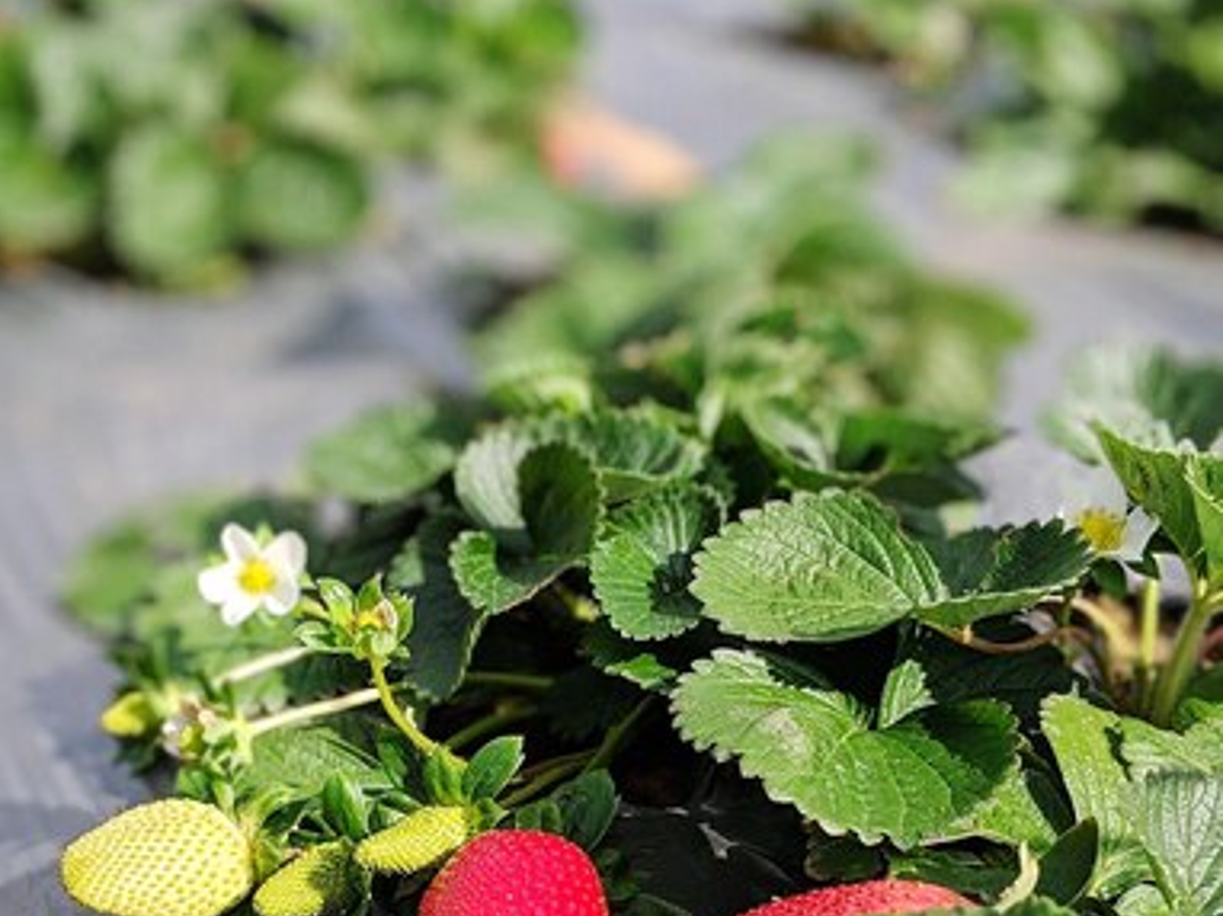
The image puts the red strawberry beside leaf located at <840, 907> at a depth of 51.6 centimetres.
From the red strawberry beside leaf located at <840, 907> to the plant stem located at <312, 712> it is 11.0 centimetres.
In camera coordinates, the plant stem located at <312, 712> has a depth of 57.5 centimetres.
Looking through the camera, the spot at pixel <27, 879> is about 61.8 centimetres away.
